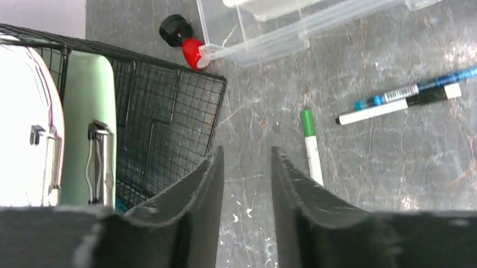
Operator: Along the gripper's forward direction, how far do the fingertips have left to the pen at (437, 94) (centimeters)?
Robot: The pen at (437, 94) is 10.6 cm ahead.
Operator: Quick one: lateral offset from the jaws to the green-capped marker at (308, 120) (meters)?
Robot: Best guess: 0.067 m to the right.
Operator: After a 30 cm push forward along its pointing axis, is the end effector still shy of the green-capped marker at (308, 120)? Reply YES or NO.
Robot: NO
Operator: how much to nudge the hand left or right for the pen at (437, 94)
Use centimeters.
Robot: 17.4 cm to the right, more or less.
